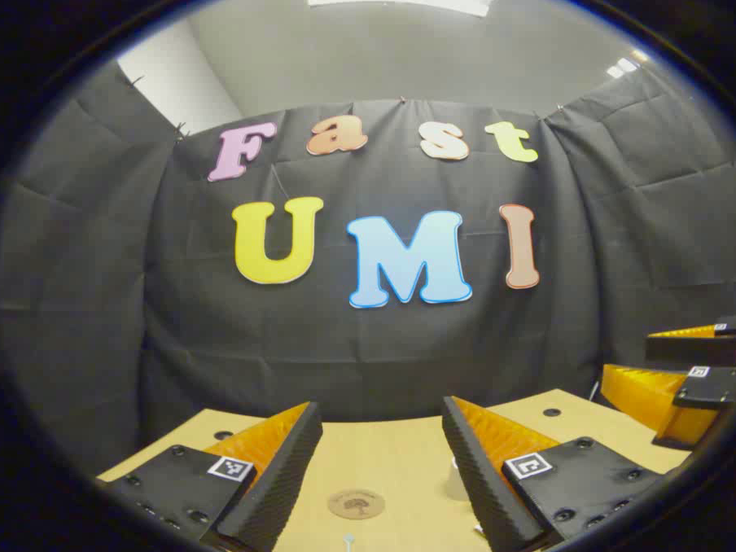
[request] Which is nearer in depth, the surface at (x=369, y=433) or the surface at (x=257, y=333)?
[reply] surface at (x=369, y=433)
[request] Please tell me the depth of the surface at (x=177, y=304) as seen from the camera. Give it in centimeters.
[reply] 77.9
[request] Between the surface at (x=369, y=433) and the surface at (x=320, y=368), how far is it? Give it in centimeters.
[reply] 27.1
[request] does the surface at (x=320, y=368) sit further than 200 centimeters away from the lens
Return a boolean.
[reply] False
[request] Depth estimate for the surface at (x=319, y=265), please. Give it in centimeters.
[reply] 78.0
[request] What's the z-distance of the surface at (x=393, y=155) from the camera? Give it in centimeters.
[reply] 81.8
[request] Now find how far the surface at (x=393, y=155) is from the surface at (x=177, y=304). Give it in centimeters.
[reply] 98.9
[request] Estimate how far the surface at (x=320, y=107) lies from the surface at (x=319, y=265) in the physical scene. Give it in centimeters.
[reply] 75.7
